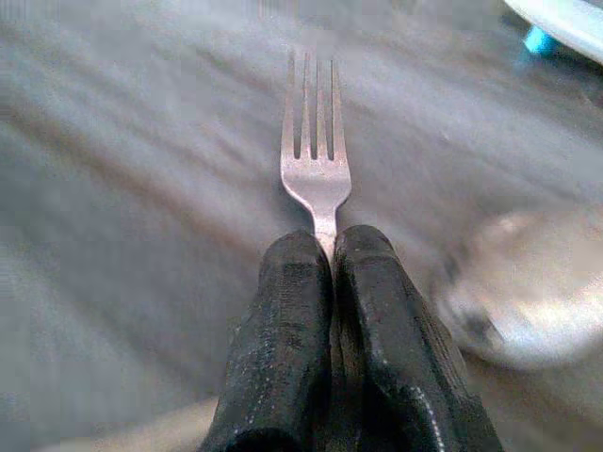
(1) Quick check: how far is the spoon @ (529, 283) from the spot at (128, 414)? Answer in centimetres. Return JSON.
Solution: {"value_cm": 9.9}
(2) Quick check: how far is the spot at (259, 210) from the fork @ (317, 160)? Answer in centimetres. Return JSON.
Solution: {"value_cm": 2.7}
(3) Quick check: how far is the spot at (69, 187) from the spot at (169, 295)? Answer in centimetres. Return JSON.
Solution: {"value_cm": 5.1}
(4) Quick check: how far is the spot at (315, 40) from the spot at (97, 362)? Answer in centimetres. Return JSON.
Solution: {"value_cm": 16.9}
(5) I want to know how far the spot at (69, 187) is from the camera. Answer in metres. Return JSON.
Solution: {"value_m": 0.121}
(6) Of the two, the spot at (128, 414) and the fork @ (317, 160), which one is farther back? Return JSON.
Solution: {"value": "fork @ (317, 160)"}
